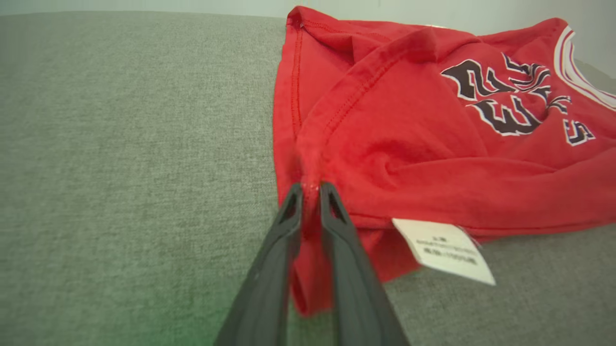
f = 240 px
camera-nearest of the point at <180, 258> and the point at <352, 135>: The point at <180, 258>
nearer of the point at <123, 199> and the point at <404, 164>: The point at <123, 199>
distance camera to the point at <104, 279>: 0.082 m
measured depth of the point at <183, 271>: 0.088 m
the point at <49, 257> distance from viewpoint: 0.083 m
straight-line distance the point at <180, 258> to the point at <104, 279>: 0.027 m
